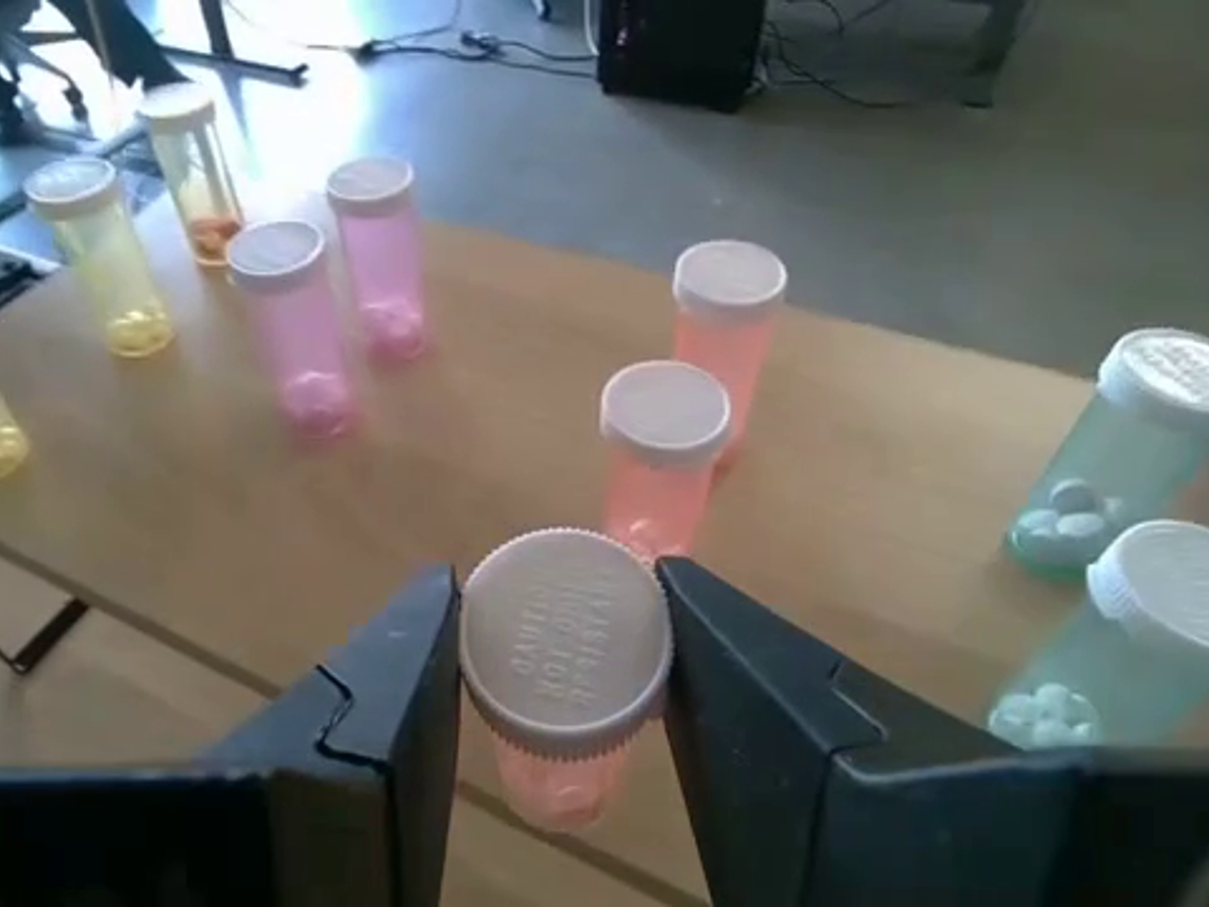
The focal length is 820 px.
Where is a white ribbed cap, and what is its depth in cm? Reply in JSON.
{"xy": [729, 285], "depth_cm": 19.3}
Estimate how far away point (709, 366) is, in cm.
20.8
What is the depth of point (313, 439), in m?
0.250
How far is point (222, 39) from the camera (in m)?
2.853
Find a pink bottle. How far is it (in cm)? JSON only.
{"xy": [666, 406], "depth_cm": 16.7}
